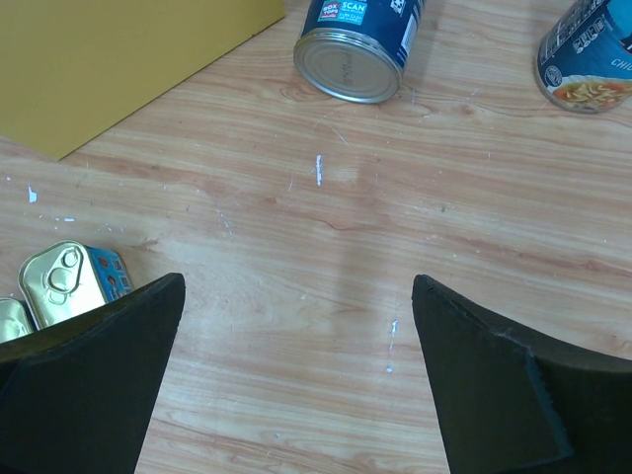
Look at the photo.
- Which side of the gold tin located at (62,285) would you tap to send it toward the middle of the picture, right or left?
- Left.
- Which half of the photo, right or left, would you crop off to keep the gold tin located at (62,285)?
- Right.
